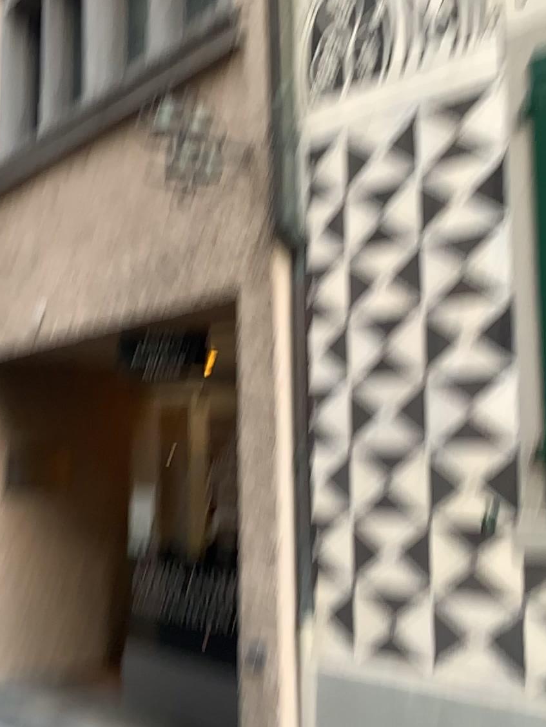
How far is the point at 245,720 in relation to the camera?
4.58 meters

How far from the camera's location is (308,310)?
439 centimetres

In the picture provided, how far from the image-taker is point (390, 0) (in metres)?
4.12

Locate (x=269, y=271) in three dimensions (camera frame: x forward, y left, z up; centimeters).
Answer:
(455, 2, 41)

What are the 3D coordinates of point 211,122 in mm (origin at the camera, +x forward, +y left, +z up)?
(4889, 294, 1155)

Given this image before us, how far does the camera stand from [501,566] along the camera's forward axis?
11.8 ft

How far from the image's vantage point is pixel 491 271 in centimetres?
371

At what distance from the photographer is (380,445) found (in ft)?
13.3

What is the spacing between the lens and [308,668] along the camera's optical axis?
170 inches

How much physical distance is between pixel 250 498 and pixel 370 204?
4.70 ft

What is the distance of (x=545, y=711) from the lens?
11.2 feet

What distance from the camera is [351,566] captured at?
164 inches

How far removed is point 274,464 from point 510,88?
1.86 metres

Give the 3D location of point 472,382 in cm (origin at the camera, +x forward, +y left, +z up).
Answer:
(376, -72, -7)
